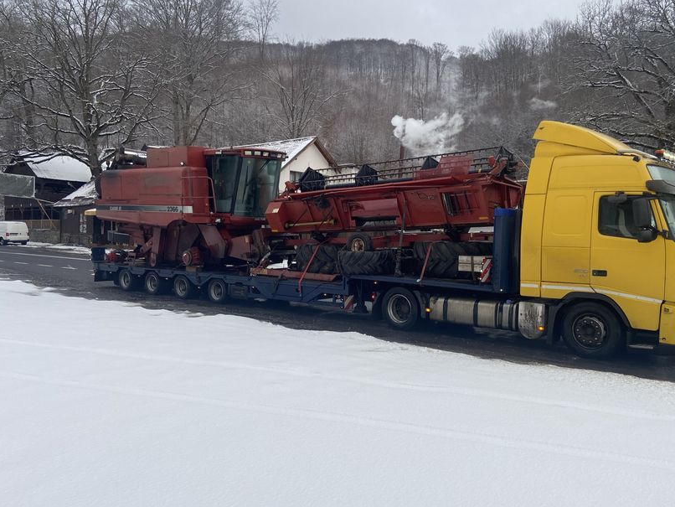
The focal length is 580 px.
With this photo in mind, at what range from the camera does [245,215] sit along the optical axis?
1453 cm

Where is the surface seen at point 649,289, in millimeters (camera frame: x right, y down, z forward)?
(4330, 498, 7815)

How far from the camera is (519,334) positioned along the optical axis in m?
10.6

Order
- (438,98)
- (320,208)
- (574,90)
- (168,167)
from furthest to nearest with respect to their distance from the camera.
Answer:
(438,98) > (574,90) > (168,167) > (320,208)

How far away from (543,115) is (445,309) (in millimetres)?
26539

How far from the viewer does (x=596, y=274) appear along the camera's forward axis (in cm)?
822

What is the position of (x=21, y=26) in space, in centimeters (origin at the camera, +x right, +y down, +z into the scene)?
(-2071, -1487, 3940)

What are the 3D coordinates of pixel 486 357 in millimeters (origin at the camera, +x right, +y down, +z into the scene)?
(2256, 1566, 8571)

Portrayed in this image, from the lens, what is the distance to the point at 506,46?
42939 mm

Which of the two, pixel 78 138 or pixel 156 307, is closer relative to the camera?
pixel 156 307

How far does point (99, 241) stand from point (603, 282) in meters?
14.0

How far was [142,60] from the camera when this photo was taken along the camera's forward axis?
3874cm

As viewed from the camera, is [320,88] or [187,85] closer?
[187,85]

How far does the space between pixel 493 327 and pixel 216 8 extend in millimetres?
46034

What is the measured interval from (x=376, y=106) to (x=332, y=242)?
3150 cm

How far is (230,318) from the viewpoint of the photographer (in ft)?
37.4

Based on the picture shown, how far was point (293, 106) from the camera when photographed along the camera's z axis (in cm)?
5003

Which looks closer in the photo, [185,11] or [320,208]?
[320,208]

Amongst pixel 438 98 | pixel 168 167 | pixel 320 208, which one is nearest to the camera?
pixel 320 208

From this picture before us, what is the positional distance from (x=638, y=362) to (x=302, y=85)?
151 feet

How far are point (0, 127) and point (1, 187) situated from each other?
7.40m

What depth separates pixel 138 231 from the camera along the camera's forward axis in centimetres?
1618

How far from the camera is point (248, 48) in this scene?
53.1 m
